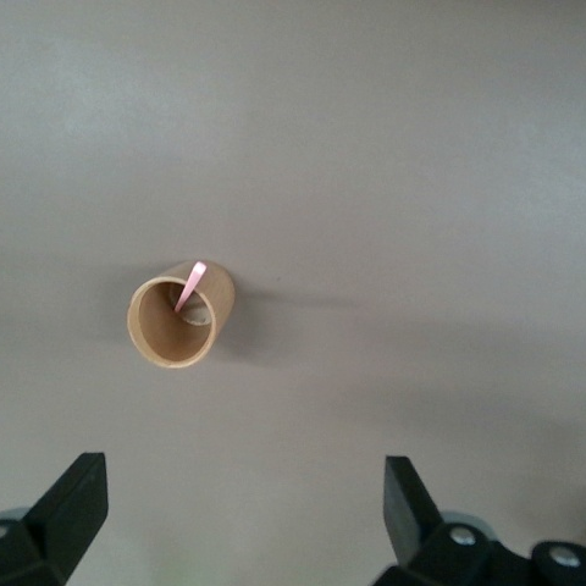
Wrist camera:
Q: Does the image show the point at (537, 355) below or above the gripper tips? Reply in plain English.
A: In the image, the point at (537, 355) is above the gripper tips.
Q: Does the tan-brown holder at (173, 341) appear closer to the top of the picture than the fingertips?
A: Yes.
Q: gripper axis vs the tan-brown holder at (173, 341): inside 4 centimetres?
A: No.
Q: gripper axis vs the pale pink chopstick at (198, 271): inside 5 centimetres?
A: No.
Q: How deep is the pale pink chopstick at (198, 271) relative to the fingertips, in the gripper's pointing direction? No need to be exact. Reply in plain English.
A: Along where the gripper points, the separation between its tips and the pale pink chopstick at (198, 271) is 8 inches.
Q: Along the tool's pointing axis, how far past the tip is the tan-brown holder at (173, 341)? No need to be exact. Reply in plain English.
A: Counting only the direction the gripper points, the tan-brown holder at (173, 341) is ahead of the jaw tips by 12 inches.
